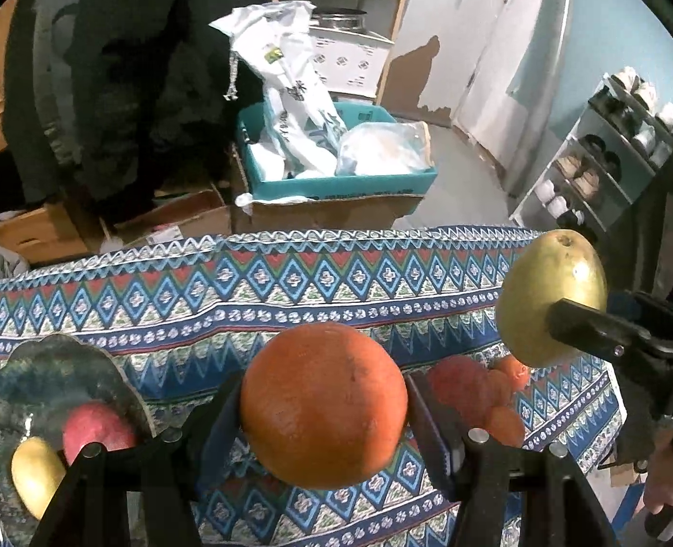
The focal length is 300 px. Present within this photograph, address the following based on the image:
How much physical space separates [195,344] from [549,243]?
269 millimetres

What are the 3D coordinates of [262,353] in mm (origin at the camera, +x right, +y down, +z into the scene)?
(-26, 28, 100)

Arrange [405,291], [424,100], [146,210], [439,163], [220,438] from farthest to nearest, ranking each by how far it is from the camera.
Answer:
1. [424,100]
2. [439,163]
3. [146,210]
4. [405,291]
5. [220,438]

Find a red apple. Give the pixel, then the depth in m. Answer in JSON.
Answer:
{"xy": [97, 430], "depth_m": 0.136}

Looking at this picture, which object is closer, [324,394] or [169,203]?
[324,394]

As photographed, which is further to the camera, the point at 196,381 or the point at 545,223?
the point at 545,223

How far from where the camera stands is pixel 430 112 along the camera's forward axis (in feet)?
5.202

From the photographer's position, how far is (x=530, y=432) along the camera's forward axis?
0.861 feet

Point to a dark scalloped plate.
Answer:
(53, 364)

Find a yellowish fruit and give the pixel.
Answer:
(37, 475)

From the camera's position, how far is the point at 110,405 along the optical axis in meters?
0.168

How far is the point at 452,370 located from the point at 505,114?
68.90 inches

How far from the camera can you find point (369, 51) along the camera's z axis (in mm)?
537

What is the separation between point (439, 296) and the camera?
0.346 metres

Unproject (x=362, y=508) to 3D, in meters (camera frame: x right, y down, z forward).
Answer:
(0.025, 0.193, 0.186)

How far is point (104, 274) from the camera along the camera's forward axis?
0.809 feet

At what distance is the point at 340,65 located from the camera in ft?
1.841

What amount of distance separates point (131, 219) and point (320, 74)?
0.573 metres

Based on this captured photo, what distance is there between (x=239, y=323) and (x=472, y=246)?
1.079 ft

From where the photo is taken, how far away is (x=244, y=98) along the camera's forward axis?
1.558 ft
